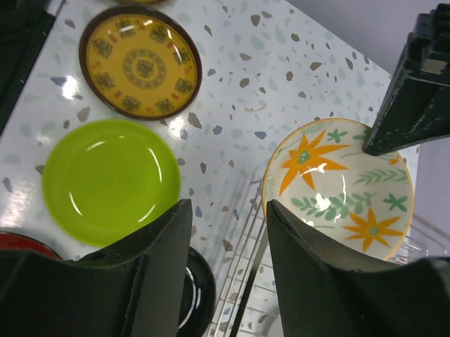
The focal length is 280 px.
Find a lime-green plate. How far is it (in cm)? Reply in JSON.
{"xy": [111, 179], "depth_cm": 33.2}
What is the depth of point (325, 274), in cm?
5.8
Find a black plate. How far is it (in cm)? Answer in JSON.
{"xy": [199, 291], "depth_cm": 36.0}
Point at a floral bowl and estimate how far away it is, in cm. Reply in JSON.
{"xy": [349, 193], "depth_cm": 24.3}
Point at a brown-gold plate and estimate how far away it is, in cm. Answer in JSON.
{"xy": [141, 63], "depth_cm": 36.0}
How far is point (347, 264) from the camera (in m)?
0.067
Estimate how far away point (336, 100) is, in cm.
51.5
